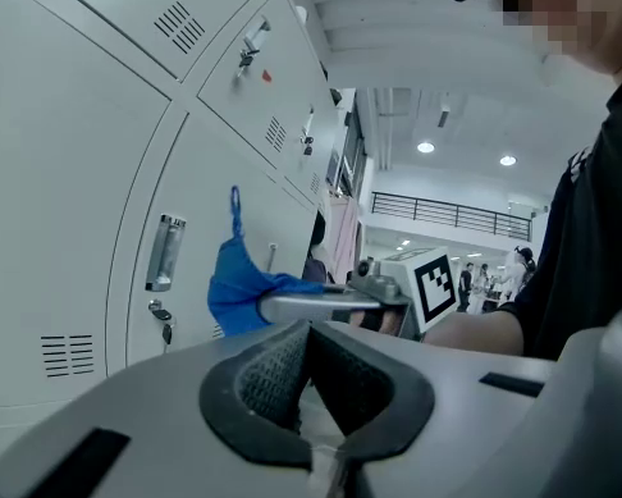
- closer: the spot at (150, 196) or the spot at (426, 132): the spot at (150, 196)
- the spot at (156, 352) compared to the spot at (264, 257), nearer: the spot at (156, 352)
- d(the spot at (426, 132), the spot at (483, 197)): 2715mm
- the spot at (271, 296) compared to the spot at (421, 227), nearer: the spot at (271, 296)
